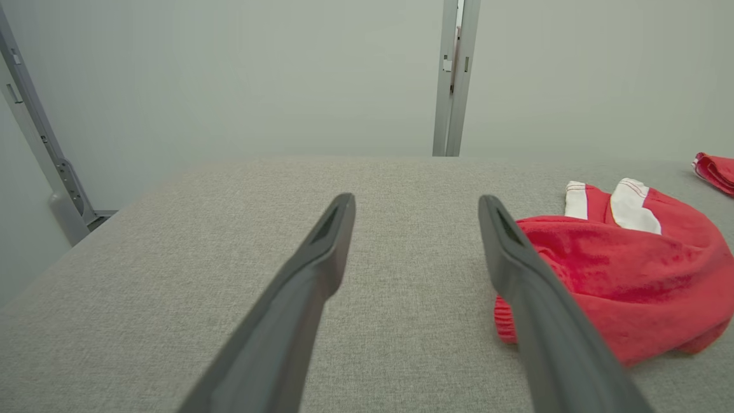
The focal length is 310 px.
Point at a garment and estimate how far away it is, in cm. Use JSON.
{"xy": [635, 281], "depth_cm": 20.9}
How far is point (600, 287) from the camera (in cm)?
20.9
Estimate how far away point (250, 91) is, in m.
0.759
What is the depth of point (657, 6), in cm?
71.7
